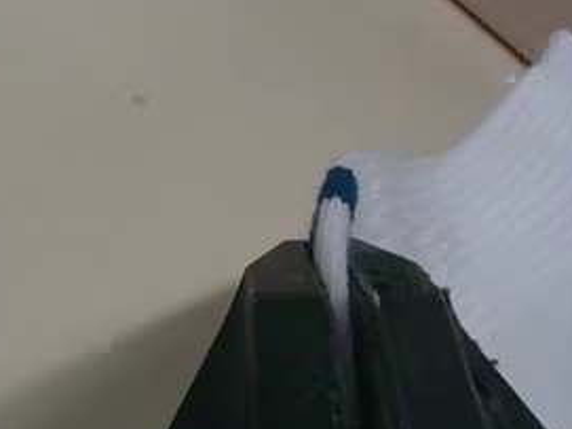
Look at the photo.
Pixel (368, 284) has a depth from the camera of 7.8 cm.
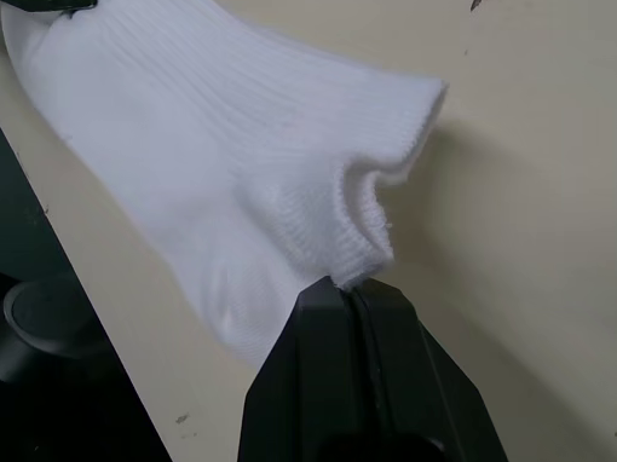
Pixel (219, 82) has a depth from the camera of 15.1 cm.
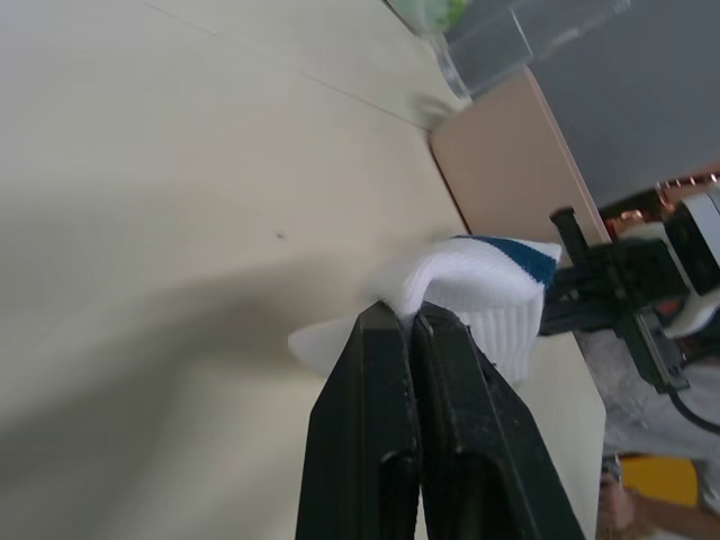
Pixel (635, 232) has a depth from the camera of 22.7 cm.
